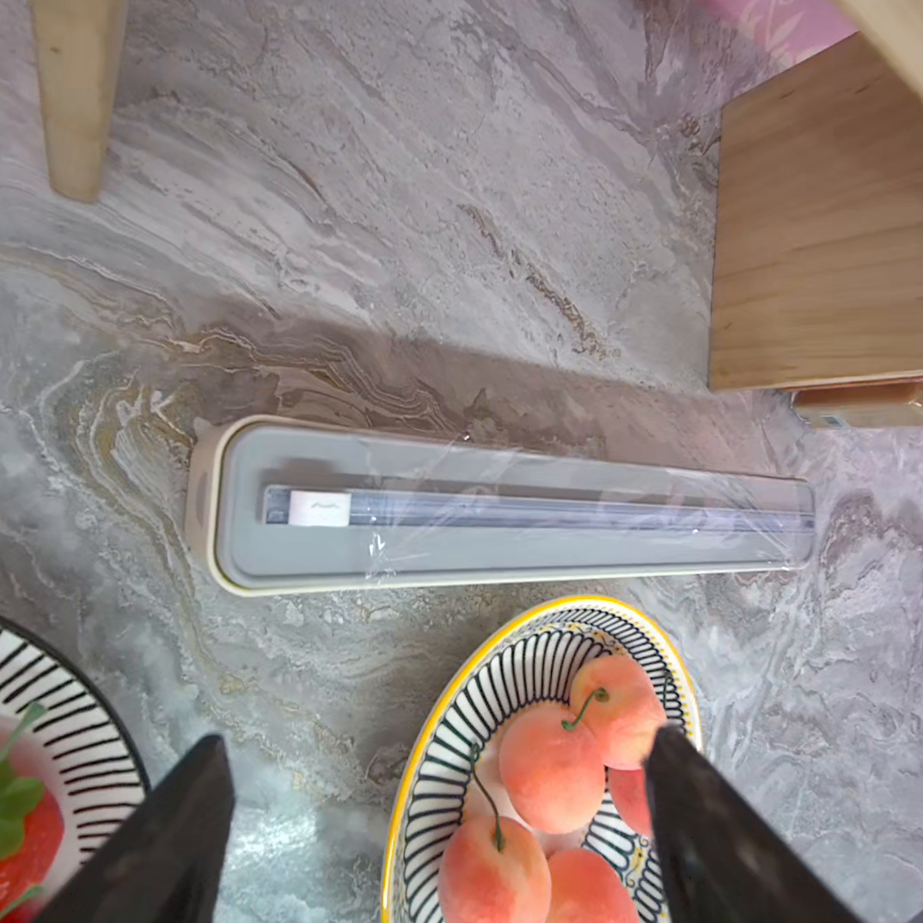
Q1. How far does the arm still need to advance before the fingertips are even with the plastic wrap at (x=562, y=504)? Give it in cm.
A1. 14.2 cm

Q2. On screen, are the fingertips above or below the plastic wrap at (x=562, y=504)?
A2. below

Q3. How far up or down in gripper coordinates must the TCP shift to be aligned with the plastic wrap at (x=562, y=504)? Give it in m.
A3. down 0.048 m

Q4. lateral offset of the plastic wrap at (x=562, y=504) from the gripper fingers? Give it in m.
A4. right 0.051 m

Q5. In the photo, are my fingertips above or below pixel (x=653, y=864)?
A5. above

